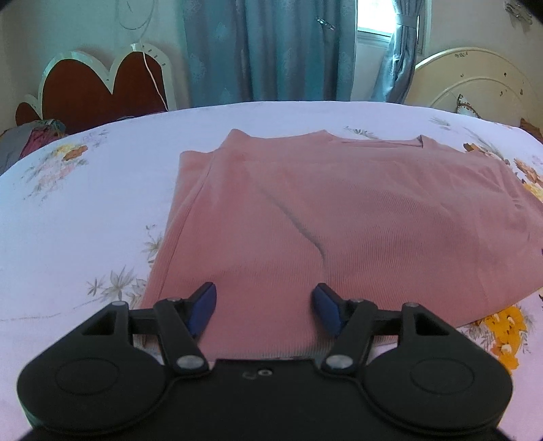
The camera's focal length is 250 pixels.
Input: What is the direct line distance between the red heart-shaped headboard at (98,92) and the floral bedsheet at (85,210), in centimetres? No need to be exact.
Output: Approx. 129 centimetres
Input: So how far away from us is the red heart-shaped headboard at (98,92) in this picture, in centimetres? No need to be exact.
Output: Approx. 101 centimetres
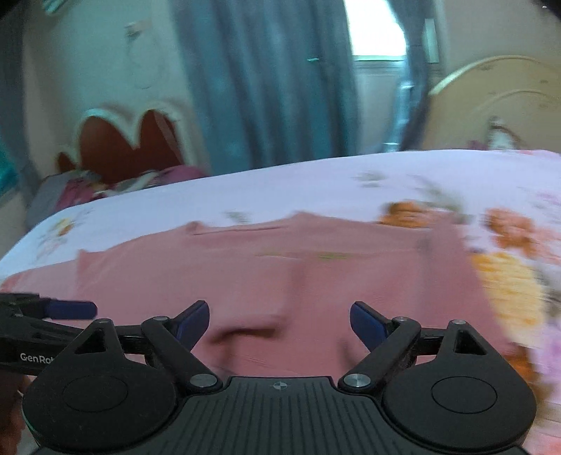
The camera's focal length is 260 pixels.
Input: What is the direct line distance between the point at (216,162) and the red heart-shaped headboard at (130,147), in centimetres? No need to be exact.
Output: Approx. 61 centimetres
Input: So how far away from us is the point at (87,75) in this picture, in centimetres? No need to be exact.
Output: Approx. 111 centimetres
